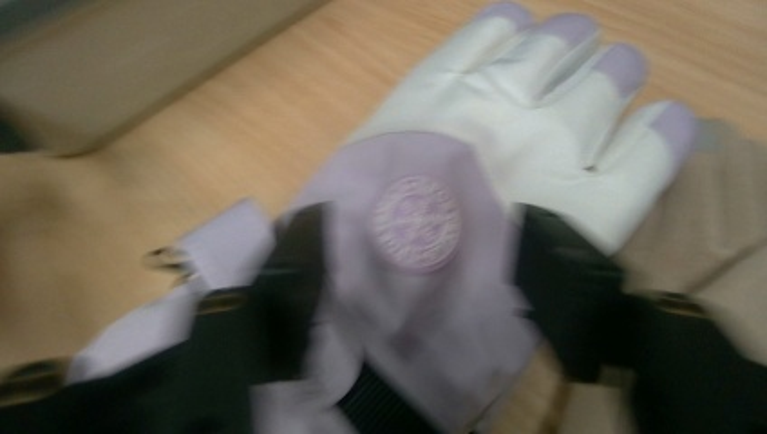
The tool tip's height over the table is 3.0 inches.
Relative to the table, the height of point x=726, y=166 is 0.8 inches.
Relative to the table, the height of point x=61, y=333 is 0.0 inches.
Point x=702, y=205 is 0.7 inches above the table.
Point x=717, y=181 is 0.8 inches above the table.
